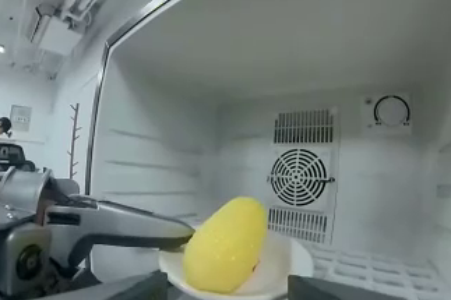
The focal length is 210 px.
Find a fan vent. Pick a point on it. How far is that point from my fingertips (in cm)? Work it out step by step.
Where the fingertips would meet: pixel (211, 270), depth ≈ 10.7 cm
Fan vent: pixel (300, 179), depth ≈ 28.4 cm
Forward = object depth - fingertip depth = 28.4 - 10.7 = 17.7 cm
Right of the fingertips ≈ 11.3 cm
Down from the fingertips ≈ -4.2 cm
Total distance = √(forward² + right² + down²) = √(17.7² + 11.3² + (-4.2)²) = 21.4 cm
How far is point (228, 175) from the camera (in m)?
0.364
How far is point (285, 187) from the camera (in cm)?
29.8
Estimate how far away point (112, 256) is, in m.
0.250
